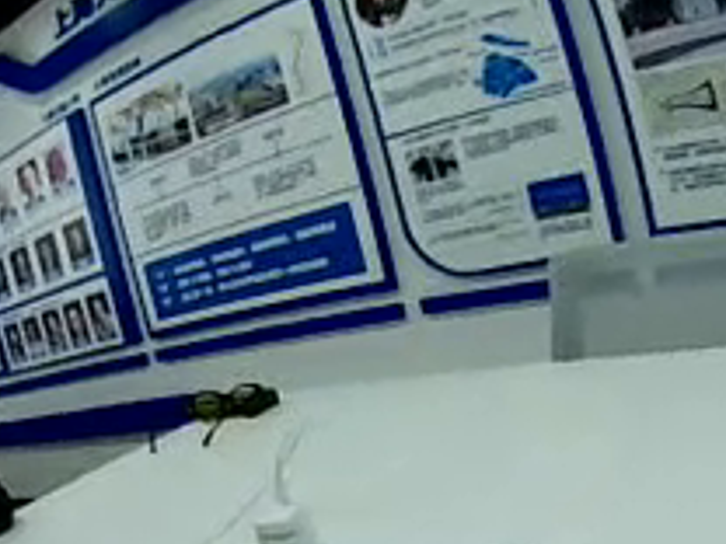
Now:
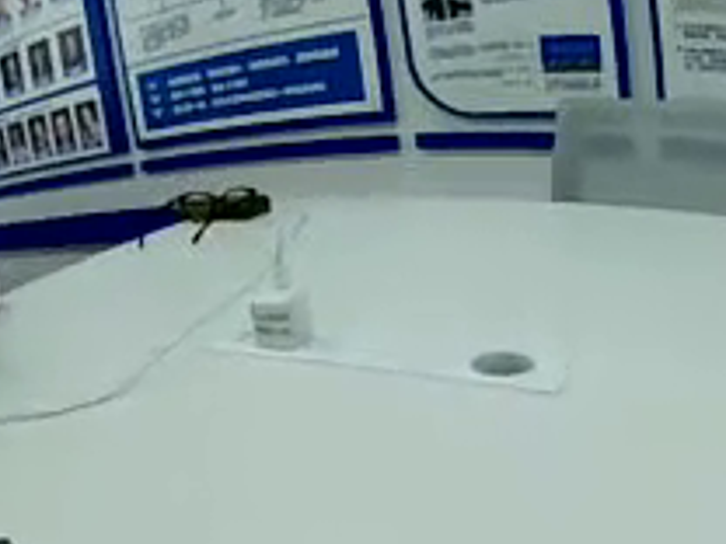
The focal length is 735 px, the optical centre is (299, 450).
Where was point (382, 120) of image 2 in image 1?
[385, 289]
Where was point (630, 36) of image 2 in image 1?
[613, 169]
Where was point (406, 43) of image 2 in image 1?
[399, 209]
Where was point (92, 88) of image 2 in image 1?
[101, 280]
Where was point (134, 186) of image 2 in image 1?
[149, 376]
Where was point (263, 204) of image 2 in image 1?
[271, 398]
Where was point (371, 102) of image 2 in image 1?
[373, 273]
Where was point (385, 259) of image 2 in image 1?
[391, 451]
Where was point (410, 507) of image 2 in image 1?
out of view
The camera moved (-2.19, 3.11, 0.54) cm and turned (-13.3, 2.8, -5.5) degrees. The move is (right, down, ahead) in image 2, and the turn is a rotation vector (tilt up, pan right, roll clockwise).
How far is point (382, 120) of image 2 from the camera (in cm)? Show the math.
Same point in image 1: (385, 289)
Lens distortion: too large to triangulate
Estimated depth ≈ 222.1 cm
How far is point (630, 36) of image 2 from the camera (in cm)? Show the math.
Same point in image 1: (613, 169)
Lens distortion: too large to triangulate
Estimated depth ≈ 164.5 cm
